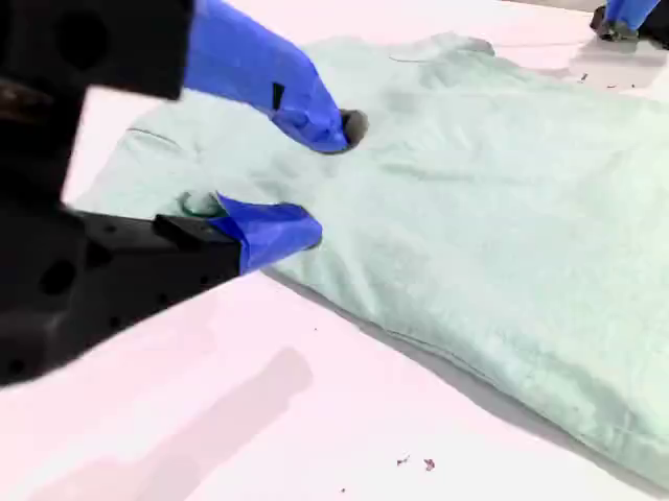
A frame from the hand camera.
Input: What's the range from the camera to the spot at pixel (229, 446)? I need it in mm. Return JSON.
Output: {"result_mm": 134}
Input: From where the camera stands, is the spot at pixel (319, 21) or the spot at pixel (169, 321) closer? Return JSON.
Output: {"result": "spot at pixel (169, 321)"}
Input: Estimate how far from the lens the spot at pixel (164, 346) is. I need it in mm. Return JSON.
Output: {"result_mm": 157}
